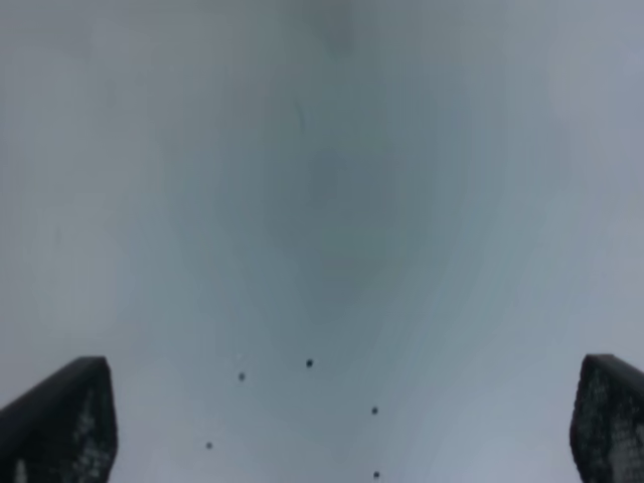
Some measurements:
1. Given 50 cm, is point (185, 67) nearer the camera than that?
yes
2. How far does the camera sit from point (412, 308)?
25.5 cm
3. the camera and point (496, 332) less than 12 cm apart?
no
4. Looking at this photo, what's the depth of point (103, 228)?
24.9 cm
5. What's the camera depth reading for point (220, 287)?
25.3 cm
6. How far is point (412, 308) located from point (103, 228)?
13.0 cm
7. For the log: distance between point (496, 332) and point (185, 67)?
16.6 cm
